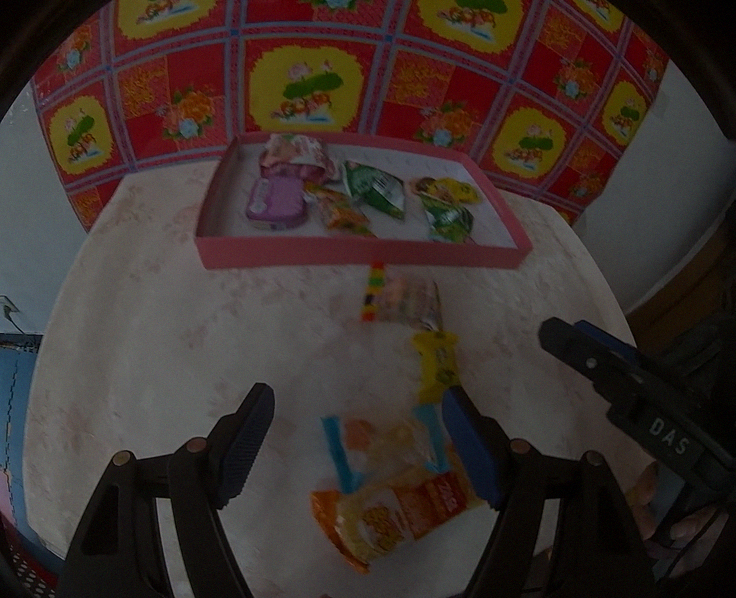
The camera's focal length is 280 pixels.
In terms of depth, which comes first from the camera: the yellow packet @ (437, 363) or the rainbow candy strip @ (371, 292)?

The yellow packet sits closer.

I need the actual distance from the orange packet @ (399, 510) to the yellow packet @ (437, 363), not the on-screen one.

I'd say 8.5 cm.

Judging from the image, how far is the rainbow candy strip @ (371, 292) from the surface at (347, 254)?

approx 3.3 cm

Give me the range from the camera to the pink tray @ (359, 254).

Close to 19.7 cm.

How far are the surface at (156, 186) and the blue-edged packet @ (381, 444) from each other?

Estimated: 32.2 cm.

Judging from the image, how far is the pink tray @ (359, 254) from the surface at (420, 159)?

Best guess: 19.9 cm.

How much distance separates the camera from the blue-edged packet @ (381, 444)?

Roughly 13.0 cm.

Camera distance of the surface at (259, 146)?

25.7 cm, roughly.

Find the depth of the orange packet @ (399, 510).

It's about 10.9 cm away.

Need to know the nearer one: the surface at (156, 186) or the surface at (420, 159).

Pretty sure it's the surface at (156, 186).

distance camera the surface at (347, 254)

Its depth is about 19.5 cm.

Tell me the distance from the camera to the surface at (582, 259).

28.1 cm.

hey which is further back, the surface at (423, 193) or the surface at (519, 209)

The surface at (519, 209) is the more distant one.

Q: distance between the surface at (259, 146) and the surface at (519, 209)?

I'd say 33.5 cm.

